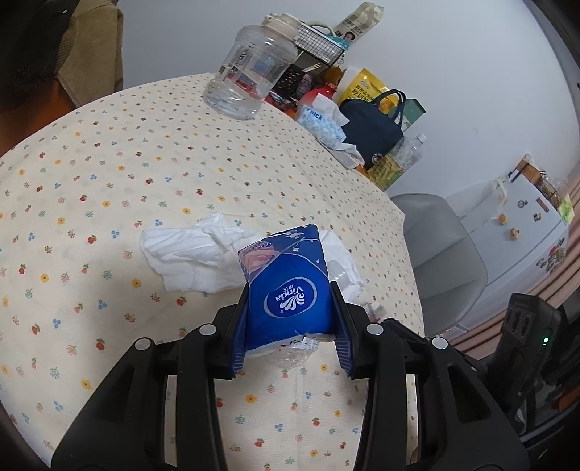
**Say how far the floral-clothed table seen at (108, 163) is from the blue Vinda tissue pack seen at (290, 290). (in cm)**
~21.9 centimeters

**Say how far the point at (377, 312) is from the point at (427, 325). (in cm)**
~41.3 centimeters

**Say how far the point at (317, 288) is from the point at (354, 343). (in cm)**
~3.5 centimeters

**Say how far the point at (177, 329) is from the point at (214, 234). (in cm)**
~7.9 centimeters

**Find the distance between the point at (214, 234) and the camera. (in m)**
~0.171 meters

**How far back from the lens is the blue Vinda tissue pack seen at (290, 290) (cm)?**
~10.0 centimeters

